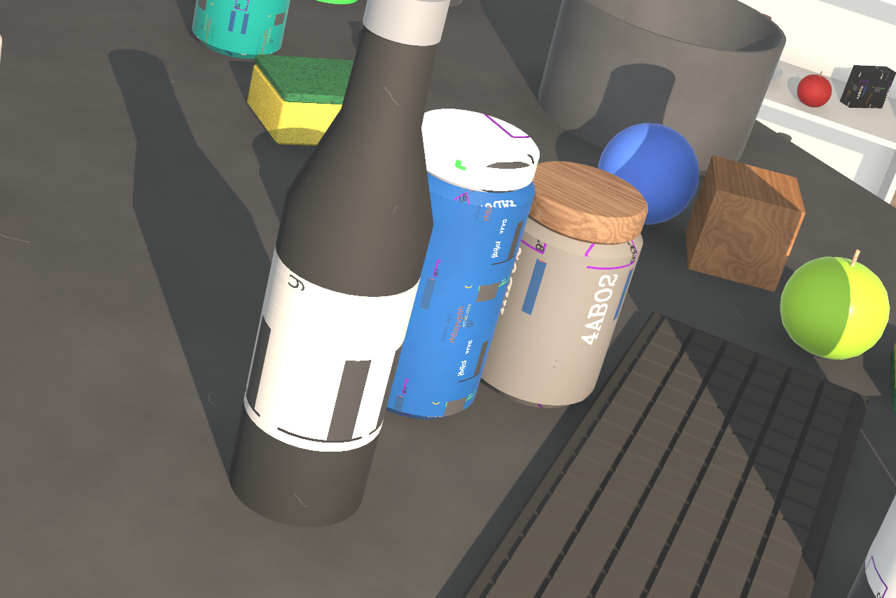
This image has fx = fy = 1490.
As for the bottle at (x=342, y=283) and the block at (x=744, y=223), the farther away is the block.
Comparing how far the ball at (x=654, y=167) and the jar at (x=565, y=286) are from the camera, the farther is the ball.
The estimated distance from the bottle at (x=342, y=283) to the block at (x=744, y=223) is 424 millimeters.
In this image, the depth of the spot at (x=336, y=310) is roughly 584 millimeters.
